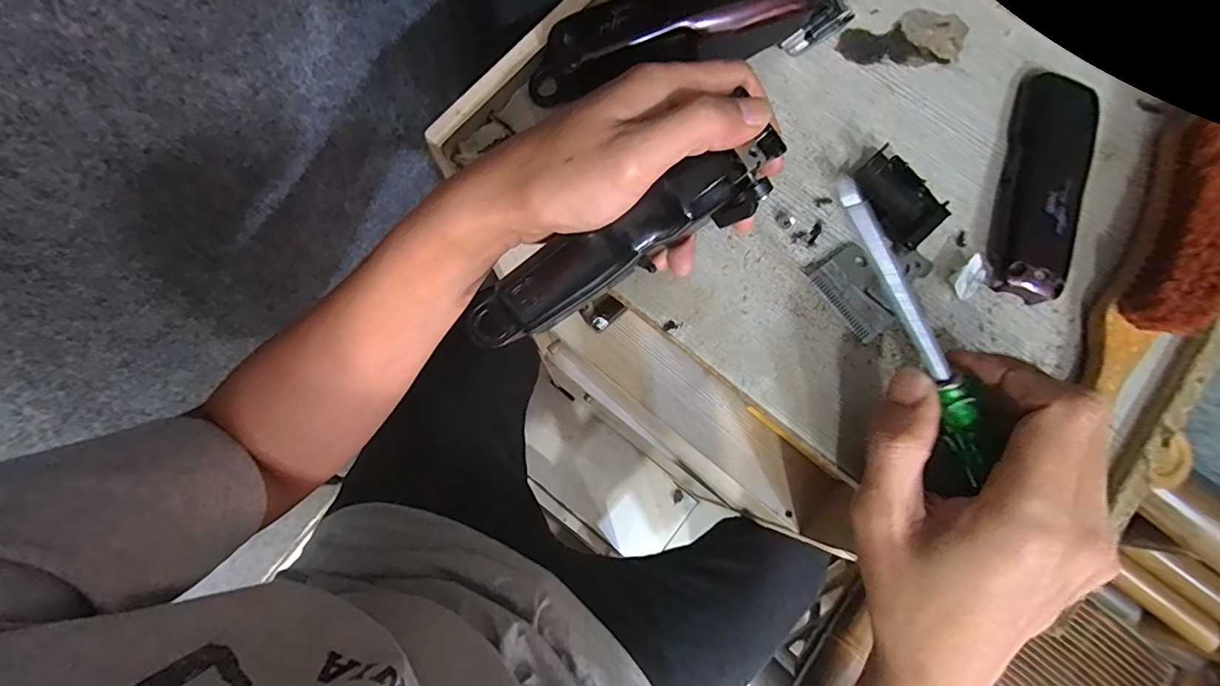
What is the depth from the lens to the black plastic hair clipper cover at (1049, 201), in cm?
28.4
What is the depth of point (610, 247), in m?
0.246
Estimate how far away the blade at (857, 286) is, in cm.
27.7
